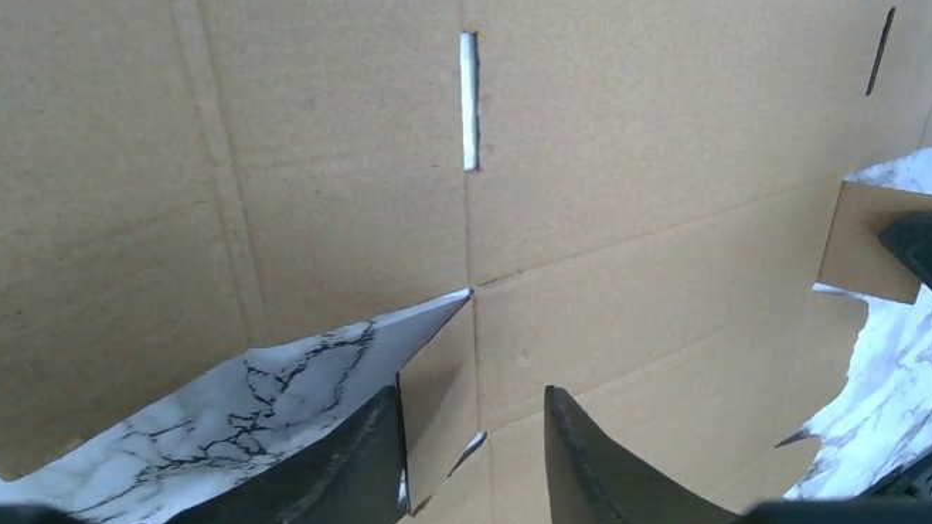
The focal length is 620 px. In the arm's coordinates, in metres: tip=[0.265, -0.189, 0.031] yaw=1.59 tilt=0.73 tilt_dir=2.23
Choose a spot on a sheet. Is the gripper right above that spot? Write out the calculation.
Sheet: at (605, 146)
Going straight down, the gripper lands at: (435, 368)
Gap right in the image: about 0.053 m
Gap up in the image: about 0.052 m
Image right, in the arm's axes = (cos(yaw), sin(yaw)) = (cos(1.59), sin(1.59)) = (-0.019, 1.000)
Image up, in the arm's axes = (-sin(yaw), cos(yaw)) = (-1.000, -0.019)
Move = gap right * image right + gap up * image up = 0.053 * (-0.019, 1.000) + 0.052 * (-1.000, -0.019) = (-0.053, 0.052) m
Target = tip + move = (0.265, -0.189) + (-0.053, 0.052) = (0.212, -0.137) m
Length of the move = sqrt((-0.053)^2 + 0.052^2) = 0.074 m
Lined up (within 0.02 m)? 0.074 >= 0.02, so no
